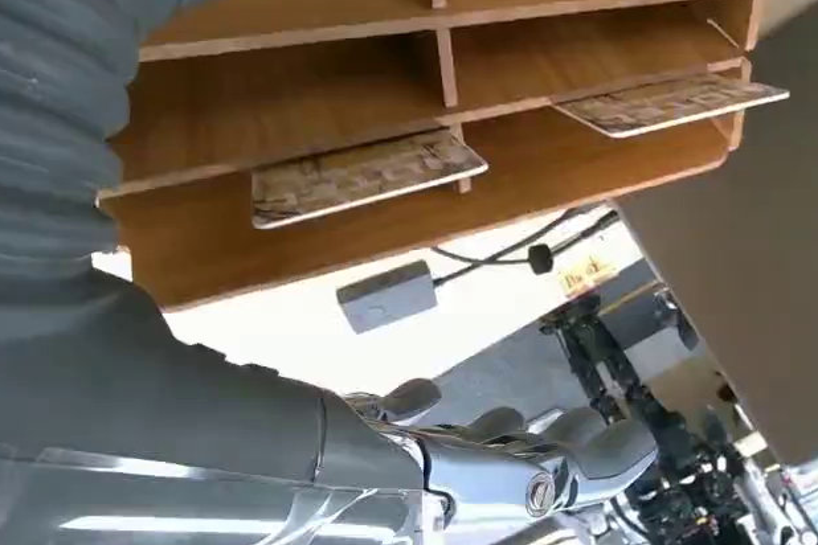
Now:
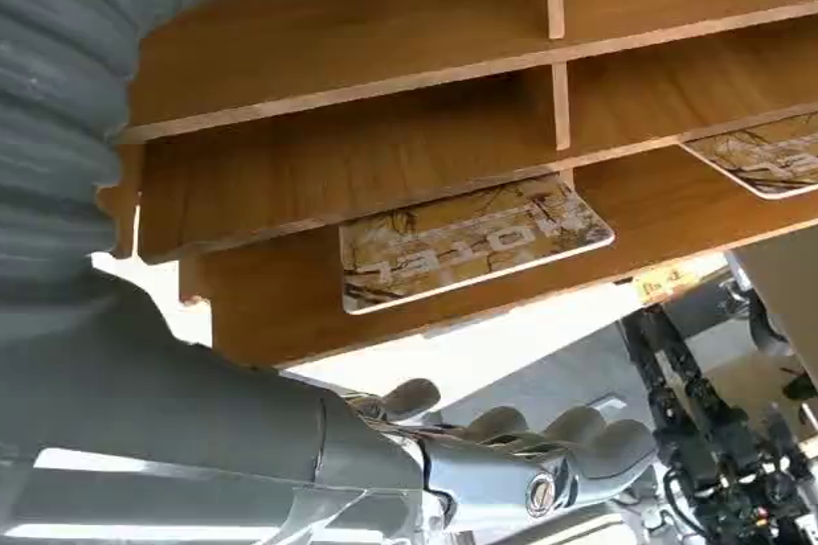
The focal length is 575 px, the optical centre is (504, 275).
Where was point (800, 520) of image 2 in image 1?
[740, 519]
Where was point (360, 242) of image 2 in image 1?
[271, 182]
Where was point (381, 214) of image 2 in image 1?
[291, 162]
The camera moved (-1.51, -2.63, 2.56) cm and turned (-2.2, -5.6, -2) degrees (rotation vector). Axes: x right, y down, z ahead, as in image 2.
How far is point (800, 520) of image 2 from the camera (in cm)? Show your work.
Match in image 1: (740, 519)
Lens distortion: small
Without the rotation = (740, 519) rotated by (2.2, 5.6, 2) degrees = (795, 513)
Shift in y = 513 - 520 = -7 px, too small to triangulate
Estimated depth ≈ 186.5 cm
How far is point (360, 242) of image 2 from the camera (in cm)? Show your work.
Match in image 1: (271, 182)
Lens distortion: small
Without the rotation = (271, 182) rotated by (2.2, 5.6, 2) degrees = (336, 156)
Shift in y = 156 - 242 = -86 px
Pixels from centre = 156 - 275 = -119 px
Depth = (focal length * move down - pixels from centre * move ahead) / shift = (575 * (-2.63) - (-119) * 2.56) / (-86) = (-1512.25 - (-304.64)) / (-86) = -1207.61 / (-86) = 14.0 cm
